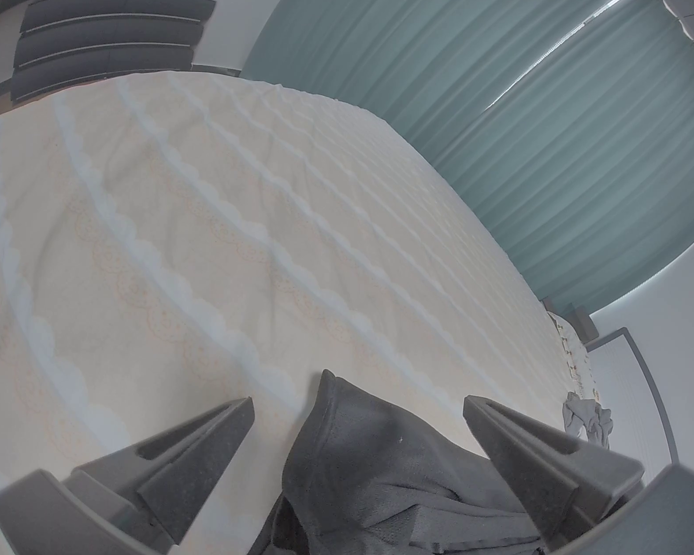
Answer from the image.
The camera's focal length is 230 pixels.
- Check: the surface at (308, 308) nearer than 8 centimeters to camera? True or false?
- false
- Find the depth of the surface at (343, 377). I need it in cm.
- From the viewpoint of this photo, the surface at (343, 377) is 15 centimeters away.
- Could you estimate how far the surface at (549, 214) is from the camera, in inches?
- The z-distance from the camera to the surface at (549, 214) is 44 inches.
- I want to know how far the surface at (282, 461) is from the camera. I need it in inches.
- The camera sees the surface at (282, 461) at a depth of 4 inches.
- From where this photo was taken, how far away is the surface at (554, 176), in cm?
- The camera is separated from the surface at (554, 176) by 99 centimeters.
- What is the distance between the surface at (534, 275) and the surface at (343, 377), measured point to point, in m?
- The vector from the surface at (534, 275) to the surface at (343, 377) has a length of 1.79 meters.
